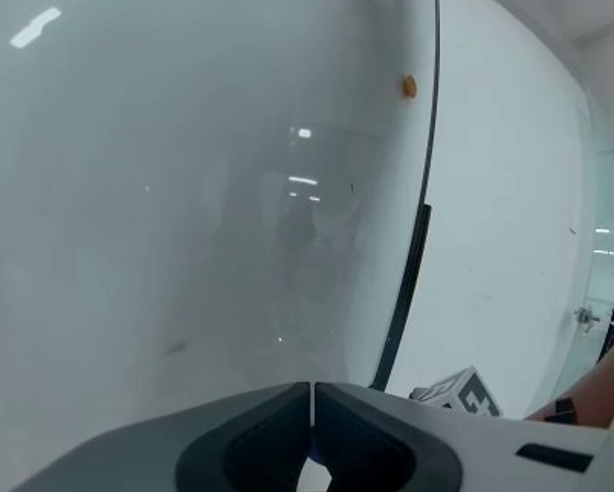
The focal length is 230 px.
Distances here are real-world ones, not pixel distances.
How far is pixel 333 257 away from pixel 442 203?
1.851 ft

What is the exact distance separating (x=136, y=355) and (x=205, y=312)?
4.4 cm

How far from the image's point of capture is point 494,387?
67.6cm

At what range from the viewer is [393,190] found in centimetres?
26.7

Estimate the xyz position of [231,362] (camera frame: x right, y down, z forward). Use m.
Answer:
(-0.052, 0.079, 0.141)

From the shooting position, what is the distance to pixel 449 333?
645 mm

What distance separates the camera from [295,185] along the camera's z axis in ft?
0.518

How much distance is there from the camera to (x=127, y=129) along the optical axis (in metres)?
0.082

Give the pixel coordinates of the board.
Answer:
(109, 185)

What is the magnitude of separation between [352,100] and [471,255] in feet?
2.216

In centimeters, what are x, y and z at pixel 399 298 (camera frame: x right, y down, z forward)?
(14.6, 8.2, 33.9)

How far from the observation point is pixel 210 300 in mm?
125

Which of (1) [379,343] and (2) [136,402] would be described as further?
(1) [379,343]

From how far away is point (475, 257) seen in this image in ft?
2.084

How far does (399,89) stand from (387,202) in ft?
0.469

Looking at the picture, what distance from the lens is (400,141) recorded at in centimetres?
26.3

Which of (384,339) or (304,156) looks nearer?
(304,156)

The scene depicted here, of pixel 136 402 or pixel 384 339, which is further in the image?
pixel 384 339
